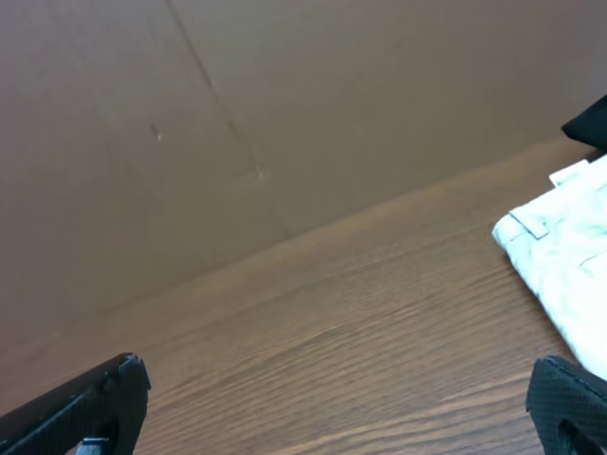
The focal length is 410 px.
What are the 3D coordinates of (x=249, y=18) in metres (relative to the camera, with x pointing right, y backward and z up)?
(-0.066, -0.520, 0.263)

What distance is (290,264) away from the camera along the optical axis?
578 millimetres

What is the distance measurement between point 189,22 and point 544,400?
1.850 ft

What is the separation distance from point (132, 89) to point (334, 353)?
0.434 m

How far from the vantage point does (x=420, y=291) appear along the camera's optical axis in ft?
1.322

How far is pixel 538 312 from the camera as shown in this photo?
313 millimetres

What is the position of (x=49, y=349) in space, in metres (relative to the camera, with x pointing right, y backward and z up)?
(-0.402, -0.685, -0.194)

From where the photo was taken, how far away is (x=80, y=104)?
0.572 meters

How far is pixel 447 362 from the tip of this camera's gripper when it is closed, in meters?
0.253

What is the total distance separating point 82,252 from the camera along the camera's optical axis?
0.673m

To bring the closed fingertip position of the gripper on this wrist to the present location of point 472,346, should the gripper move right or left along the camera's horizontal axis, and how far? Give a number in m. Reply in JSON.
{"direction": "right", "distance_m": 0.126}

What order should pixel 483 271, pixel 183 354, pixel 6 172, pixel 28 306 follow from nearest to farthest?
pixel 483 271 < pixel 183 354 < pixel 6 172 < pixel 28 306

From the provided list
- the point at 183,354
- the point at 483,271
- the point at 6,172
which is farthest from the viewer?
the point at 6,172

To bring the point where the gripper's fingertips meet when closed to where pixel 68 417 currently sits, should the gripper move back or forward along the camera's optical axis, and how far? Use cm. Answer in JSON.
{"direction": "back", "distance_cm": 2.3}

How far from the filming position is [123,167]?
0.609 meters

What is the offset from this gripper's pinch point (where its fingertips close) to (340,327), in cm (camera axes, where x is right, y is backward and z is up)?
(3.0, -31.5, -6.6)

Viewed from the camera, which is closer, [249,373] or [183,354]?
[249,373]

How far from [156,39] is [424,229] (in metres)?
0.415

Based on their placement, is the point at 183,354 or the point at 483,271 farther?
the point at 183,354

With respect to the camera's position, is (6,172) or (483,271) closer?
(483,271)

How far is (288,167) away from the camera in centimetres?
60.3

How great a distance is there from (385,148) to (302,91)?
0.460 feet

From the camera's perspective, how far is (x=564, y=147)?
0.525m

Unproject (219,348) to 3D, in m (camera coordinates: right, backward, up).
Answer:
(-0.094, -0.475, -0.137)

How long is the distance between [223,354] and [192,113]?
323mm

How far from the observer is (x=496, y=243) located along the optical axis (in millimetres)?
414

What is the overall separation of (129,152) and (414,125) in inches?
15.90
